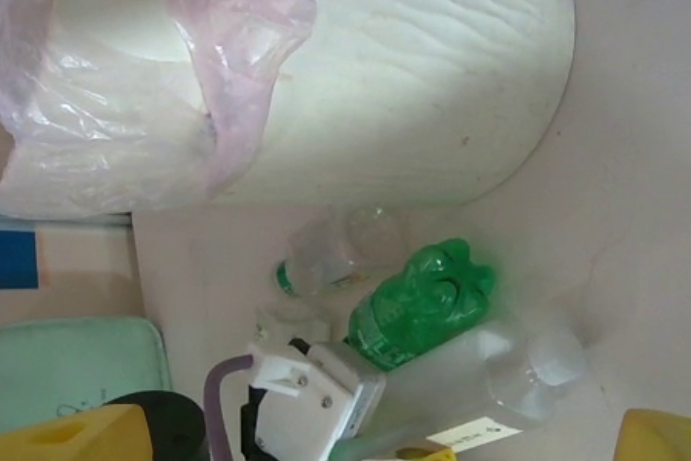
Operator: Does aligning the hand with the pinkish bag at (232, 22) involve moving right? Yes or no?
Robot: No
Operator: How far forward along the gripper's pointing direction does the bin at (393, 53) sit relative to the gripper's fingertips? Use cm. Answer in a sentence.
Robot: Ignoring sideways offset, the bin at (393, 53) is ahead of the fingertips along the gripper's axis by 21.7 centimetres.
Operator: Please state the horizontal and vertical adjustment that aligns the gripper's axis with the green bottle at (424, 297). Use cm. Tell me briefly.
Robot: It's 2.9 centimetres to the right and 15.5 centimetres down.
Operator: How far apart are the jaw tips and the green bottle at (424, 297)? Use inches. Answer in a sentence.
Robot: The gap from the gripper tips to the green bottle at (424, 297) is around 12.3 inches.
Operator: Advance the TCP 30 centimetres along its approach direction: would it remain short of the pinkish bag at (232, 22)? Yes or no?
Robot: No
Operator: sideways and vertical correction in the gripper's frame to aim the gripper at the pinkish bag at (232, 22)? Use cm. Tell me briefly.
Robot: It's 5.1 centimetres to the left and 4.0 centimetres up.
